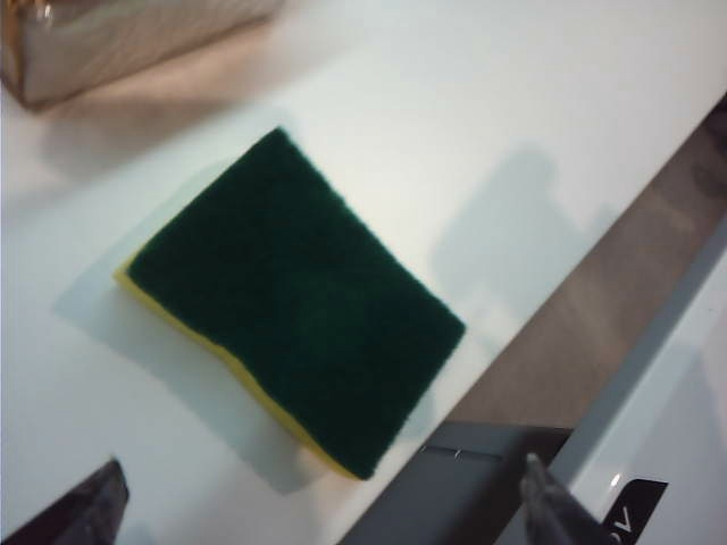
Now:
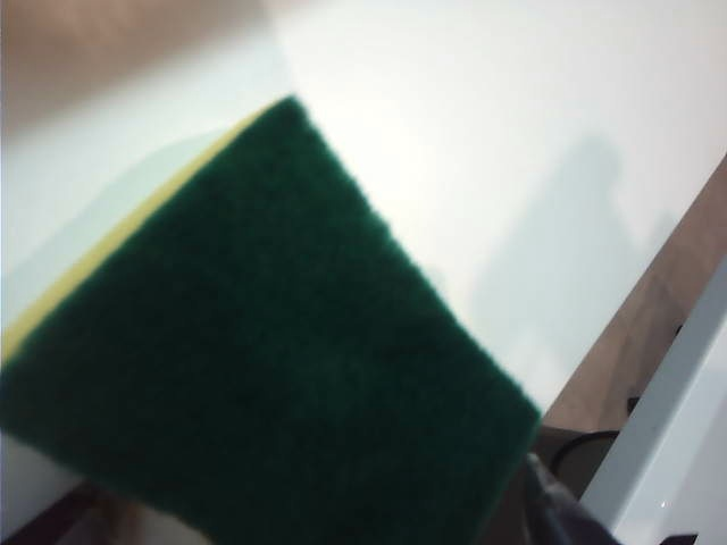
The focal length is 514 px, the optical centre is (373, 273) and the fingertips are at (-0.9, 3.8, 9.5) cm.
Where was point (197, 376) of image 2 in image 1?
[235, 272]
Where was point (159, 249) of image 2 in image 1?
[210, 204]
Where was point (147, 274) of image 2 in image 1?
[209, 216]
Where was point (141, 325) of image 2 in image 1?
[206, 241]
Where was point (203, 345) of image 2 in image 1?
[238, 256]
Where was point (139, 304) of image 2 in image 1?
[205, 231]
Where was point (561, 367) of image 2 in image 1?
[512, 316]
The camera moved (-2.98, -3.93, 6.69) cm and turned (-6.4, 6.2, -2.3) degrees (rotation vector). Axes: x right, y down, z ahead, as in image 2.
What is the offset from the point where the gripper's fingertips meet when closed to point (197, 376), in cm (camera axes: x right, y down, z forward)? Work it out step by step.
Match in image 1: (235, 272)
Lens distortion: small
Without the rotation = (235, 272) rotated by (6.4, -6.2, 2.3) degrees = (173, 206)
Shift in y = 206 − 376 = -170 px
Pixels from centre = 206 − 273 = -67 px
Depth = (focal length × move down − pixels from centre × move ahead) ÷ shift = (514 × (-3.93) − (-67) × 6.69) ÷ (-170) = (-2020.02 − (-448.23)) ÷ (-170) = -1571.79 ÷ (-170) = 9.2 cm
Right of the camera = (x − centre x) × depth ÷ focal length = (197 − 373) × 9.2 ÷ 514 = -3.2 cm
Down from the camera = (y − centre y) × depth ÷ focal length = (376 − 273) × 9.2 ÷ 514 = 1.8 cm
From the fingertips = (right, down, depth) − fingertips = (-3.2, 1.8, 9.2) − (-0.9, 3.8, 9.5) = (-2.3, -2.0, -0.3) cm
Between the fingers? maybe
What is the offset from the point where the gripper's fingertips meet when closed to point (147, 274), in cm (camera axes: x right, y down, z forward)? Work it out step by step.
Match in image 1: (209, 216)
Lens distortion: small
Without the rotation = (209, 216) rotated by (6.4, -6.2, 2.3) degrees = (145, 145)
Shift in y = 145 − 274 = -129 px
Pixels from centre = 145 − 273 = -128 px
Depth = (focal length × move down − pixels from centre × move ahead) ÷ shift = (514 × (-3.93) − (-128) × 6.69) ÷ (-129) = (-2020.02 − (-856.32)) ÷ (-129) = -1163.7 ÷ (-129) = 9.0 cm
Right of the camera = (x − centre x) × depth ÷ focal length = (147 − 373) × 9.0 ÷ 514 = -4.0 cm
Down from the camera = (y − centre y) × depth ÷ focal length = (274 − 273) × 9.0 ÷ 514 = 0.0 cm
From the fingertips = (right, down, depth) − fingertips = (-4.0, 0.0, 9.0) − (-0.9, 3.8, 9.5) = (-3.1, -3.8, -0.5) cm
Between the fingers? no
